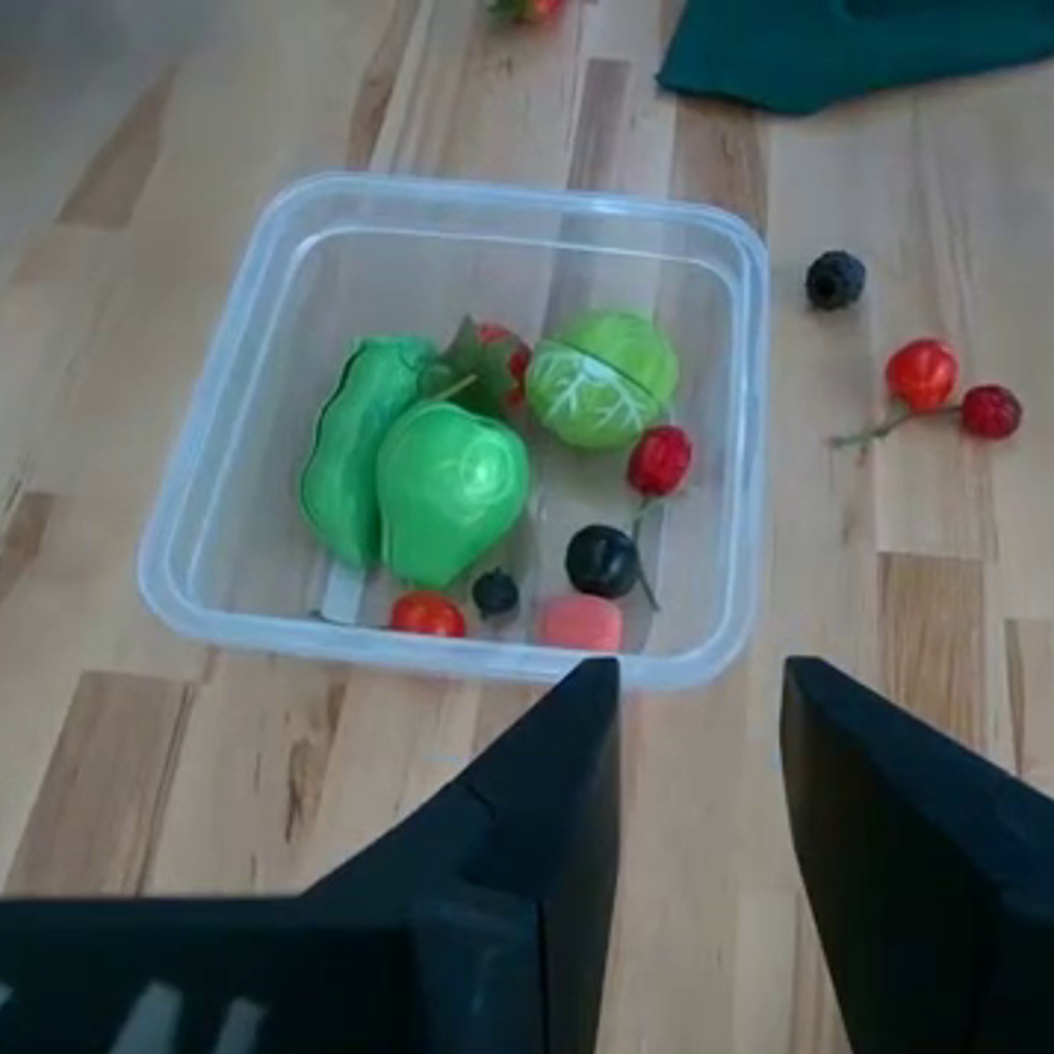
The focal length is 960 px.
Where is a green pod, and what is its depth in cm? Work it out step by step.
Position in the image: (379, 388)
Edges: (329, 547), (391, 337)
Size in the image = sqrt((391 - 329)**2 + (547 - 337)**2) = 219 px
True size ~ 8.0 cm
Depth = focal length * true size / size in the image = 960 * 8.0 / 219 = 35.1 cm
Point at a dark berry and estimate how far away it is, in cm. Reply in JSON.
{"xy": [837, 276], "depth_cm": 38.1}
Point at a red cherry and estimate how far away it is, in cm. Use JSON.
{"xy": [990, 408], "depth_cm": 36.2}
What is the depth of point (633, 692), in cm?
32.1
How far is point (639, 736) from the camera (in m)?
0.32
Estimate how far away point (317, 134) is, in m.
0.44
